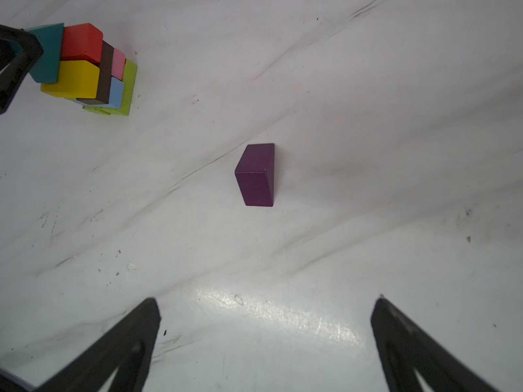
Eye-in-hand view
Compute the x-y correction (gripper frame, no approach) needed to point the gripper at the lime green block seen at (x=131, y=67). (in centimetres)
15.7 cm to the left, 8.7 cm up

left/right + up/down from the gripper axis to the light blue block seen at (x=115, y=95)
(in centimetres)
16.5 cm to the left, 6.0 cm up

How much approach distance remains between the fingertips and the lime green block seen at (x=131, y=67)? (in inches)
9.4 in

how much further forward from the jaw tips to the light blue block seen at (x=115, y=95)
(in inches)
8.1 in

